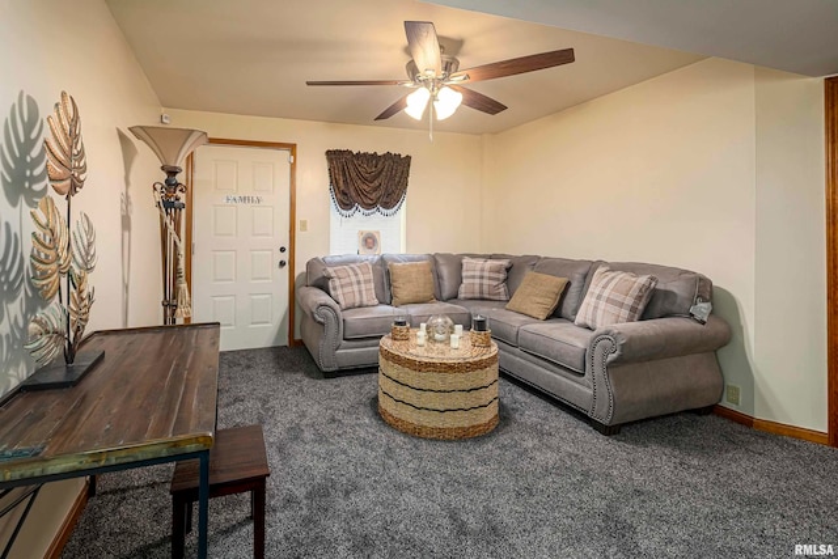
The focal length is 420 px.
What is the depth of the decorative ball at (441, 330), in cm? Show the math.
Edge pixels: (439, 314), (440, 343)
Actual size ≈ 19.6 cm
Apparent size = sqrt((440 - 439)^2 + (343 - 314)^2) = 29 px
Distance from the camera = focal length * actual size / apparent size = 420 * 19.6 / 29 = 283.9 cm
